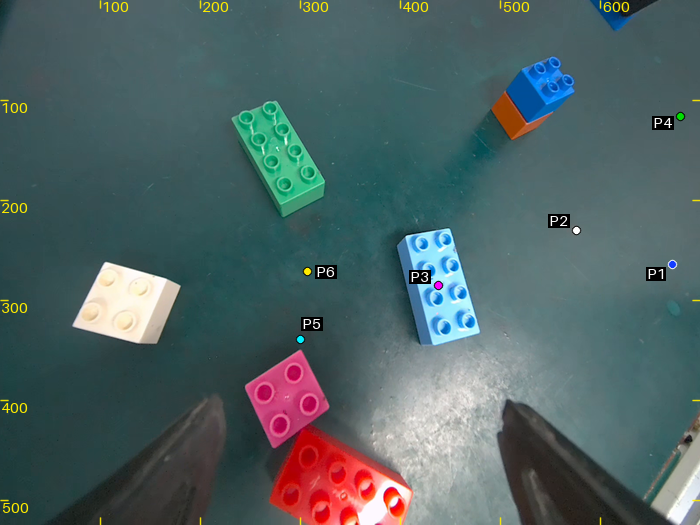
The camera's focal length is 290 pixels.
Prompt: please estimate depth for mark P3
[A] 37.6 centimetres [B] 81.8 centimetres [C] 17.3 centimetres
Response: [C]

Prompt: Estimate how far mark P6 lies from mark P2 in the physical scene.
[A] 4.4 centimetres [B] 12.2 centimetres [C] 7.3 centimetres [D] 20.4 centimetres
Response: [D]

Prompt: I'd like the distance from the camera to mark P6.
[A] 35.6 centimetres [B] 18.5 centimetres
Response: [B]

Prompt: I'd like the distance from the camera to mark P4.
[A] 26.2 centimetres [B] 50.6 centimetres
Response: [A]

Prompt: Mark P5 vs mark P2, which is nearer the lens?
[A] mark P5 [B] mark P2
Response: [A]

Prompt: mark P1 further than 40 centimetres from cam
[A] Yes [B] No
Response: [B]

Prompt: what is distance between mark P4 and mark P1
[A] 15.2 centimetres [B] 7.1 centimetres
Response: [A]

